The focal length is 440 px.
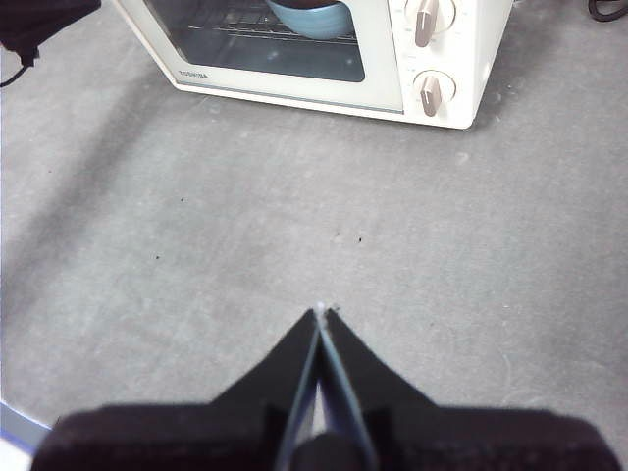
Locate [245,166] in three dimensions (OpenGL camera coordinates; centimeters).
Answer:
(-8.6, 7.7, -50.3)

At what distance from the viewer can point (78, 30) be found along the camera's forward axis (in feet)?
2.390

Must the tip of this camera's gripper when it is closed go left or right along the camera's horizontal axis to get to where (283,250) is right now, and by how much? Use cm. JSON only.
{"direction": "left", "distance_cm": 3.8}

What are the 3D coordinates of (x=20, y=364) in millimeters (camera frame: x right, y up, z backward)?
(-311, -135, -456)

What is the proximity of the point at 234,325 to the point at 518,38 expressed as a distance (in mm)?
429

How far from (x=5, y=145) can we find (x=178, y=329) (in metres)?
0.433

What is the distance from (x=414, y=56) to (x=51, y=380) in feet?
1.493

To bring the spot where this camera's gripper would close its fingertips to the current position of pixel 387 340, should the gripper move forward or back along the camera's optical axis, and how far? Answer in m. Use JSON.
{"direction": "forward", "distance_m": 0.240}

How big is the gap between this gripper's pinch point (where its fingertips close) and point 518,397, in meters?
0.263

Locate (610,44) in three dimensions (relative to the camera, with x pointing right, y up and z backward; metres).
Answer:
(0.297, 0.195, -0.453)

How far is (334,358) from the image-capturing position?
98mm

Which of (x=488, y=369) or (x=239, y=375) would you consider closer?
(x=488, y=369)

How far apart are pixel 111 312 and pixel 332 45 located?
13.45 inches

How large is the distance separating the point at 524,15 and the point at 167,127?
1.457 ft

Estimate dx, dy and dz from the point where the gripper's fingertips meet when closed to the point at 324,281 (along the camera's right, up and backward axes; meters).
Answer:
(0.003, -0.018, -0.279)

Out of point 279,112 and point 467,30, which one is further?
point 279,112

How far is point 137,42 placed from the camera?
669 millimetres

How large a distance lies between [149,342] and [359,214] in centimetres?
23.9

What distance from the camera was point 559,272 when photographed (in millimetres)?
364

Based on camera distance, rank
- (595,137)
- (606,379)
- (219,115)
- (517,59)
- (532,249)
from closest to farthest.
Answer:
(606,379) < (532,249) < (595,137) < (517,59) < (219,115)

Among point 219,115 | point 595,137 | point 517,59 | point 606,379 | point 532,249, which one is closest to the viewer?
point 606,379

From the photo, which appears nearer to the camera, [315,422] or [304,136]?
[315,422]

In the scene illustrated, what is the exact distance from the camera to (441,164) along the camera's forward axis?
1.439ft

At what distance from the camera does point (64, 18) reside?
41.8 centimetres

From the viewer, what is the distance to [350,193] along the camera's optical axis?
45.0 centimetres

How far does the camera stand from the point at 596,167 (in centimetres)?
39.8

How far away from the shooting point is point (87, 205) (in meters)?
0.536
